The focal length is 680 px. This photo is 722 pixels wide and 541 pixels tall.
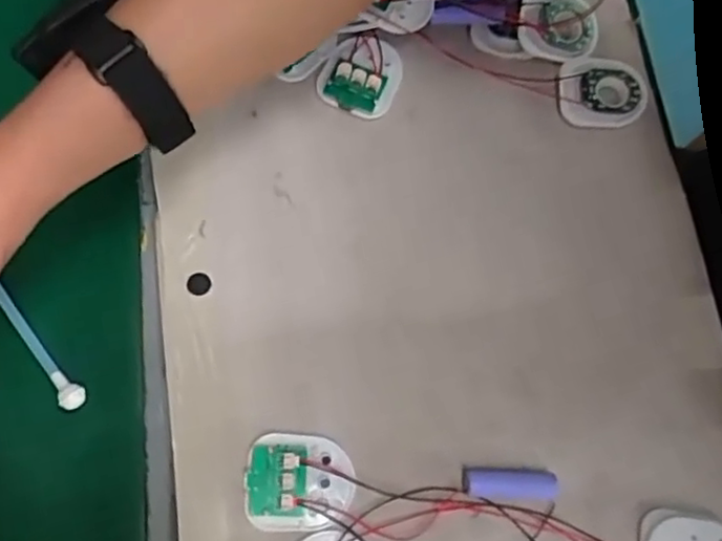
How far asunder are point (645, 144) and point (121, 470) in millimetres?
385

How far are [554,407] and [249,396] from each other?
0.178 metres

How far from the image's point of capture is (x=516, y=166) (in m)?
0.446

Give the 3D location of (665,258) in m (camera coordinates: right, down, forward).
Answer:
(0.193, -0.008, 0.429)

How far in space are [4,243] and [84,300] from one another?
4.48 inches

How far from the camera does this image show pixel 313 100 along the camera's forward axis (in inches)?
17.32

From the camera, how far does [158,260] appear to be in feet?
1.307

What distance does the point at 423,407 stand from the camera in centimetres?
38.5

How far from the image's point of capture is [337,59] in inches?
17.59

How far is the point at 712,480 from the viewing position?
0.390 m

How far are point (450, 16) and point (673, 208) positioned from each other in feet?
0.630

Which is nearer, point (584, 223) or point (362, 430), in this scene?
point (362, 430)

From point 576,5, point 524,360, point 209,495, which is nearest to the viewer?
point 209,495

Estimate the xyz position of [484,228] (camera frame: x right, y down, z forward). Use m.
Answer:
(0.080, -0.028, 0.441)

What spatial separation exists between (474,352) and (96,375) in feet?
0.743

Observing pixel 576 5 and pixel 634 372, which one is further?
pixel 576 5

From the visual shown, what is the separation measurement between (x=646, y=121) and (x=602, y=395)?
0.184 meters

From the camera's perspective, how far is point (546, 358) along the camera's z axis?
410 millimetres

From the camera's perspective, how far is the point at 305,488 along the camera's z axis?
1.167 feet

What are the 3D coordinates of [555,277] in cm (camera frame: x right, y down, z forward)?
(12.4, 0.4, 43.1)

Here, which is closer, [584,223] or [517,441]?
[517,441]

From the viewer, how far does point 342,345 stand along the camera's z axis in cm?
38.3

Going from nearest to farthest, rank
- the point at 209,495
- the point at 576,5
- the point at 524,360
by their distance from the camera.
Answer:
the point at 209,495, the point at 524,360, the point at 576,5
